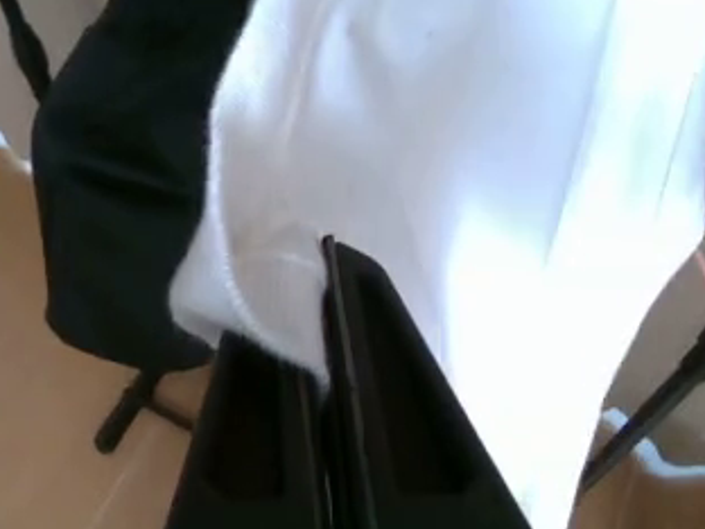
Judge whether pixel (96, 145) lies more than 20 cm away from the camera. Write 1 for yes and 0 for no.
1
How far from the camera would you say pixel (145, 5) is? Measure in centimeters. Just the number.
47.8
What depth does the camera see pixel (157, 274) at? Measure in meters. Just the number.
0.649
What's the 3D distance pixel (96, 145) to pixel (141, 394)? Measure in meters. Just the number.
1.011
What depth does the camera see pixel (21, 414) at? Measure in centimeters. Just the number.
139.1
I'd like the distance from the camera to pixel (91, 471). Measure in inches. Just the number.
52.7
